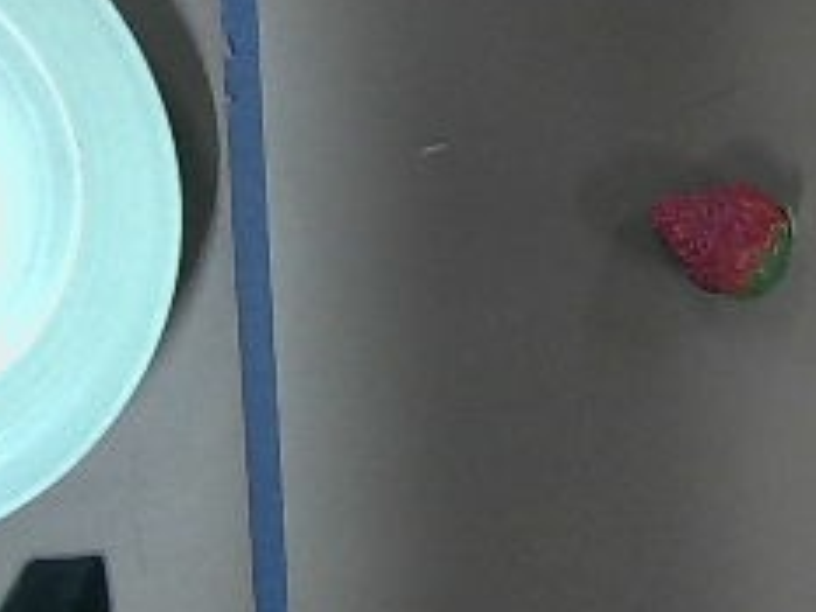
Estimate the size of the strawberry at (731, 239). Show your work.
Real size ~ 3.3 cm
Edges: (663, 239), (789, 239)
Size in the image = 789 - 663 = 126 px
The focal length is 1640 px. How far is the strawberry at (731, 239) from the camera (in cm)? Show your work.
Depth = focal length * real size / size in the image = 1640 * 3.3 / 126 = 43.0 cm
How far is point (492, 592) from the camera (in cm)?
48.3
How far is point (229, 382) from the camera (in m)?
0.463
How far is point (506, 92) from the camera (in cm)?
44.7
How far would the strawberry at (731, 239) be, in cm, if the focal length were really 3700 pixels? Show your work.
Depth = focal length * real size / size in the image = 3700 * 3.3 / 126 = 96.9 cm
